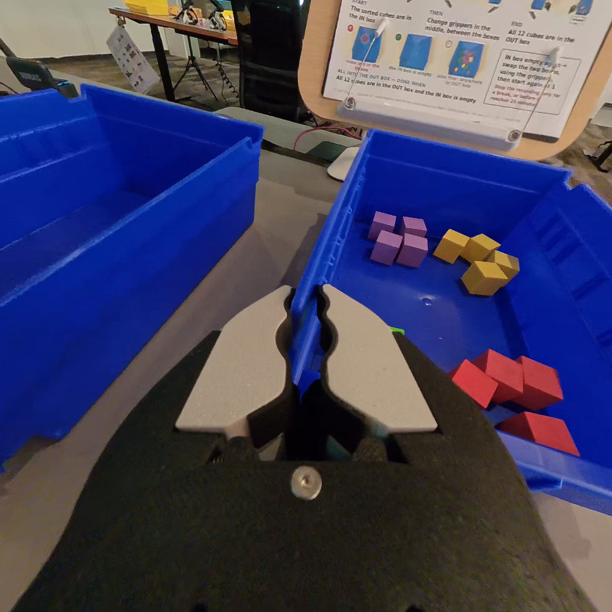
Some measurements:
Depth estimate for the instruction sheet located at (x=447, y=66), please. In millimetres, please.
~297 mm
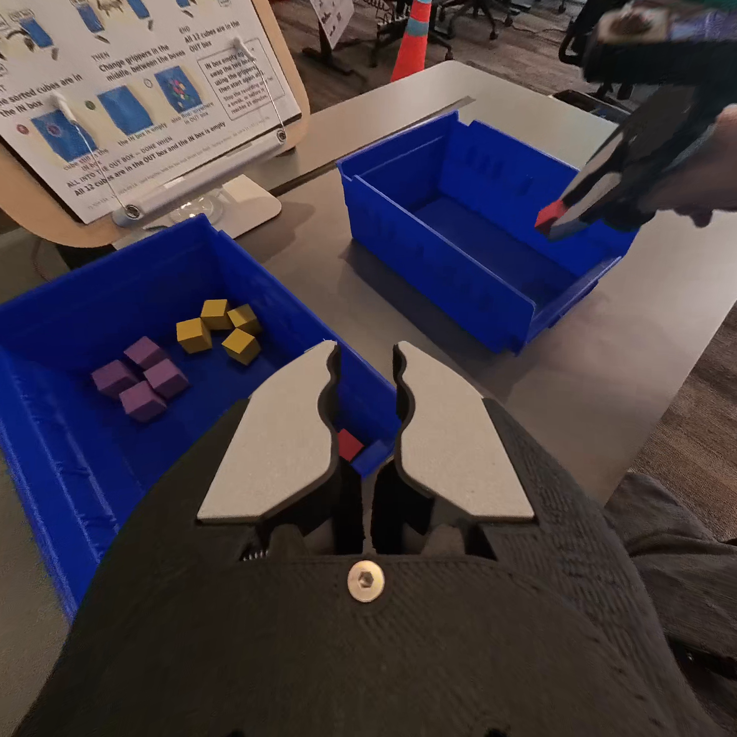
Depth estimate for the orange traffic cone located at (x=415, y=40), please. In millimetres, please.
~1639 mm
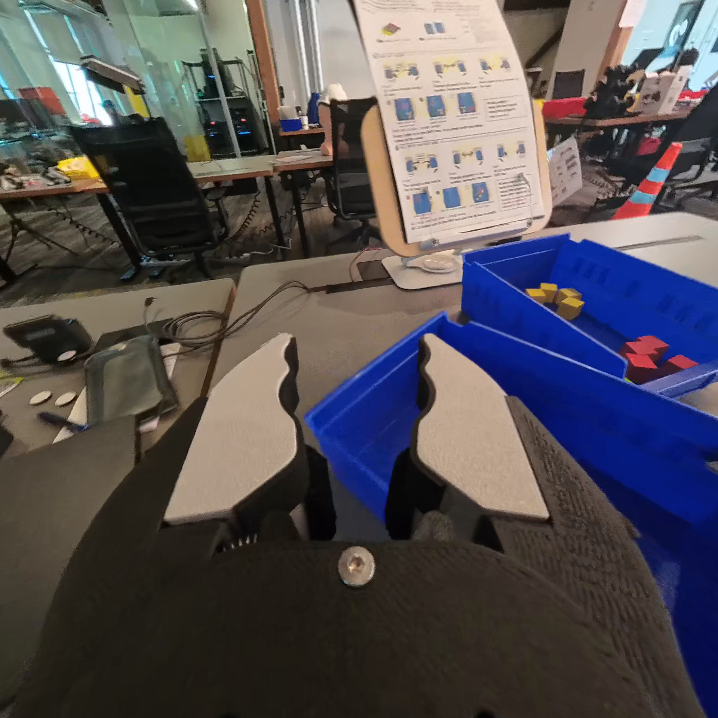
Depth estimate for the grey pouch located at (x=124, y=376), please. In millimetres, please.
~472 mm
